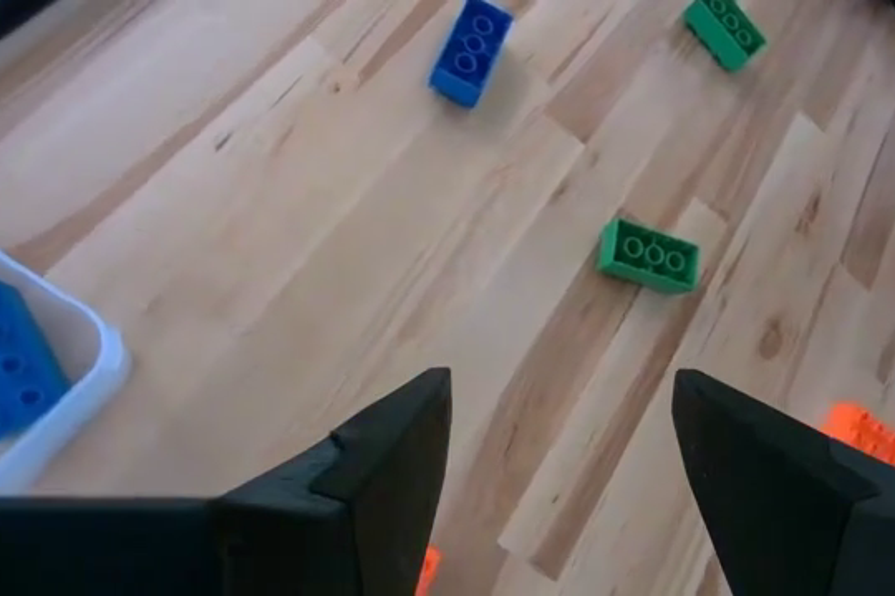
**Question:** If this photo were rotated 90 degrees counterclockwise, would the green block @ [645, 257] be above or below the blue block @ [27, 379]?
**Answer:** above

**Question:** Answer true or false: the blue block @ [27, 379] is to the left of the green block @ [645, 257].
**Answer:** true

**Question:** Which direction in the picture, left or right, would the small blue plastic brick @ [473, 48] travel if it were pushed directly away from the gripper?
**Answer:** left

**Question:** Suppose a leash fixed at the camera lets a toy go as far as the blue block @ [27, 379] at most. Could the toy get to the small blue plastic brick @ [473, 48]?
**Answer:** no

